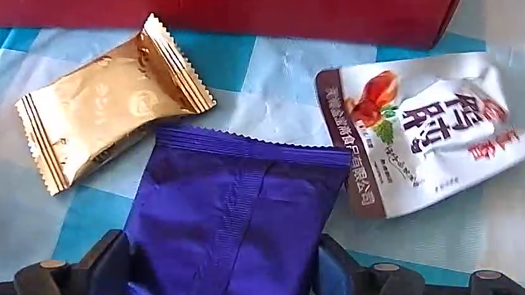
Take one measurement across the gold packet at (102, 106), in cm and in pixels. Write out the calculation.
True size ~ 7.9 cm
Edges: (29, 147), (187, 59)
Size in the image = sqrt((187 - 29)**2 + (147 - 59)**2) = 181 px
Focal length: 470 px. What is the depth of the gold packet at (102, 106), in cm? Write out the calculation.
Distance = focal length * true size / size in the image = 470 * 7.9 / 181 = 20.5 cm
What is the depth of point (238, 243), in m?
0.134
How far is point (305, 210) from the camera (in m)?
0.136
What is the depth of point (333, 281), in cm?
11.0
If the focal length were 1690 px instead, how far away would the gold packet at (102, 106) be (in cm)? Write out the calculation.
Distance = focal length * true size / size in the image = 1690 * 7.9 / 181 = 73.8 cm
